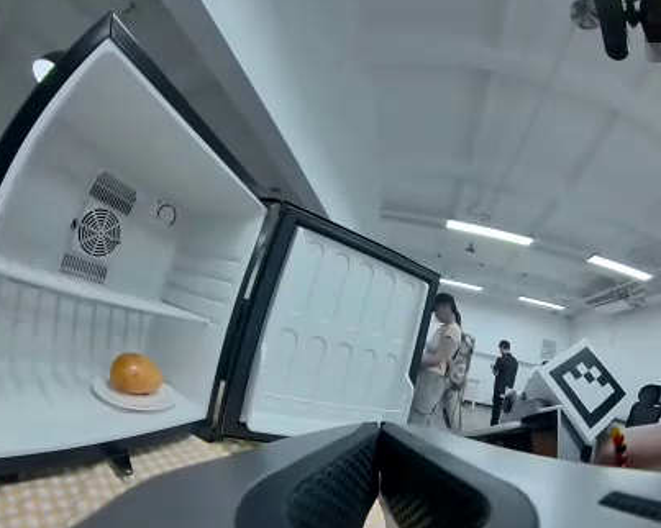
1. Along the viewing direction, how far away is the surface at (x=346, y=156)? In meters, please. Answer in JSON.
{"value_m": 2.704}
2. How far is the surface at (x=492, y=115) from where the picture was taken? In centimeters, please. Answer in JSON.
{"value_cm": 225.2}
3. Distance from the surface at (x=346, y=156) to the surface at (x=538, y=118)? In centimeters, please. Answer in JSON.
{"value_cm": 219.4}
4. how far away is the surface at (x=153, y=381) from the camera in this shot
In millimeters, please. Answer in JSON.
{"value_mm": 380}
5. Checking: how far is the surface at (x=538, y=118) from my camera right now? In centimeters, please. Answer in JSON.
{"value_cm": 197.3}
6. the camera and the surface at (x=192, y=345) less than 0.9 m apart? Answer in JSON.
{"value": true}
